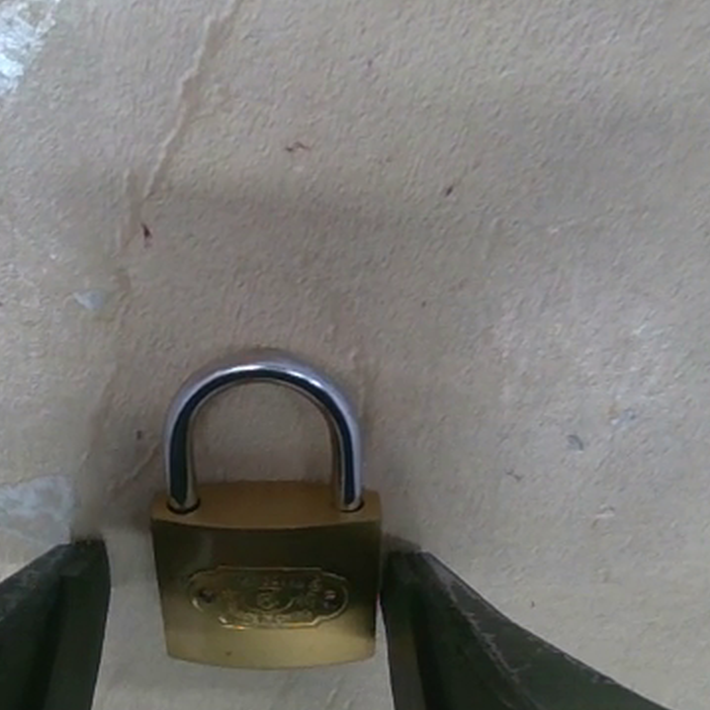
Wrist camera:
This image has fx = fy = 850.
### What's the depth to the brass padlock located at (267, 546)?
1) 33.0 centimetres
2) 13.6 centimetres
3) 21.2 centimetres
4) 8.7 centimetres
2

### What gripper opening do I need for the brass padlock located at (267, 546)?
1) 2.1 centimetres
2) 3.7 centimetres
2

